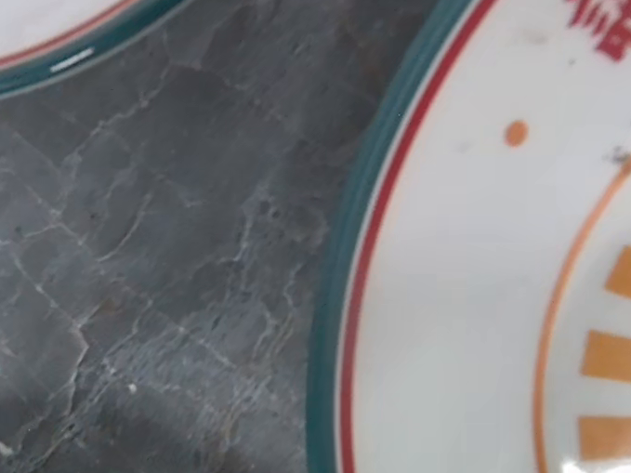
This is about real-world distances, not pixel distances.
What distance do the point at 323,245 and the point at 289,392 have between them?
1.14 inches

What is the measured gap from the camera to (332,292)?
0.367 feet

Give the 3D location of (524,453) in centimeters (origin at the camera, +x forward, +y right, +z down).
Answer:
(11.8, 3.6, 3.6)

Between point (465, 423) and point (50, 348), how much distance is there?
89mm

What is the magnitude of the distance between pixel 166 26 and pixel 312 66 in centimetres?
3.1

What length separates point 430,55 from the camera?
0.347ft

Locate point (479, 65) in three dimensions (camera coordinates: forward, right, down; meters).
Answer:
(0.106, 0.025, -0.025)

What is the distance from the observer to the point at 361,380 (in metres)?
0.11

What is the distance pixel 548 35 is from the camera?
0.353 feet

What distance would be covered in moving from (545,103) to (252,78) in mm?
52

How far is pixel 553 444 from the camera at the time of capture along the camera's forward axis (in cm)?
11.8

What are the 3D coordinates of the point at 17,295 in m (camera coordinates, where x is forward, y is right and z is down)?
(0.134, -0.069, 0.013)

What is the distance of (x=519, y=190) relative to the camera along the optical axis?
0.11m

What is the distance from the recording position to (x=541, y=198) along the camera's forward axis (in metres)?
0.11

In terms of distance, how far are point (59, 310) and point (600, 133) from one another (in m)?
0.11

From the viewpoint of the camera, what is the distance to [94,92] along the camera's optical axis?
5.08 inches

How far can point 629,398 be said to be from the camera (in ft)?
0.38

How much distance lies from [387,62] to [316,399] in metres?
0.06
